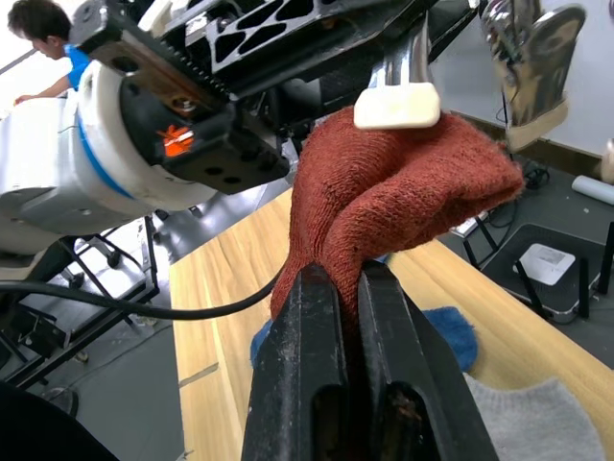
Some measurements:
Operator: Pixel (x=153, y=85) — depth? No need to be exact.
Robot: The depth is 4 in.
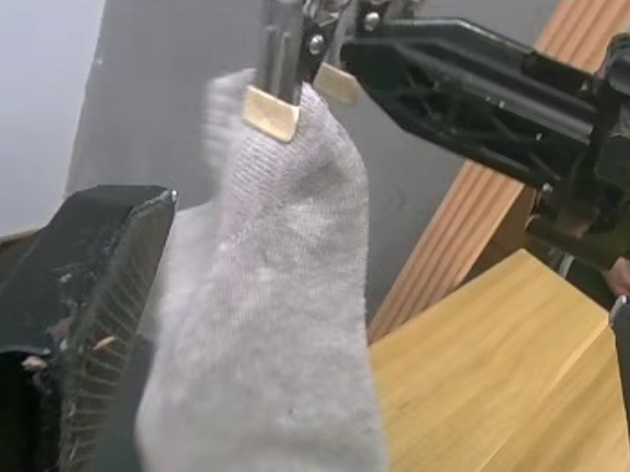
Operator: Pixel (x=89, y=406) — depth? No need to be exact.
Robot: The depth is 3 in.
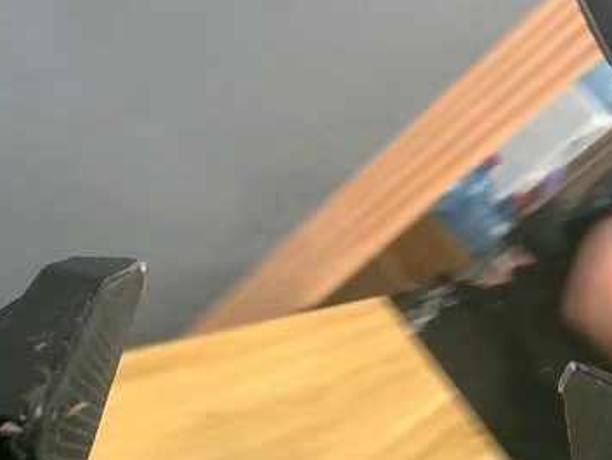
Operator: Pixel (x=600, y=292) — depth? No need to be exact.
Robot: The depth is 36 in.
